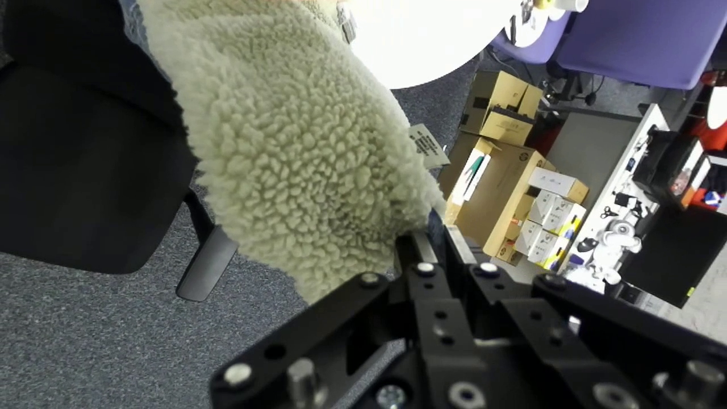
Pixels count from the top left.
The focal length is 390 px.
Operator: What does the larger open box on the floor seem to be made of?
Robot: Cardboard
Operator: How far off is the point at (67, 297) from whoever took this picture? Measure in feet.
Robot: approximately 4.6 ft
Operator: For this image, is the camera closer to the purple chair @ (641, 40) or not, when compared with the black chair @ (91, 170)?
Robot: nope
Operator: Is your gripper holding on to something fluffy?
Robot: Yes, it is.
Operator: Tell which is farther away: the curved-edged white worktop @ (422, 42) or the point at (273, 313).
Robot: the point at (273, 313)
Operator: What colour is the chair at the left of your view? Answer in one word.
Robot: Black
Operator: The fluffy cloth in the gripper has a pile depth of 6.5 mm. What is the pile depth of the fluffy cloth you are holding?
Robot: 6.5 mm
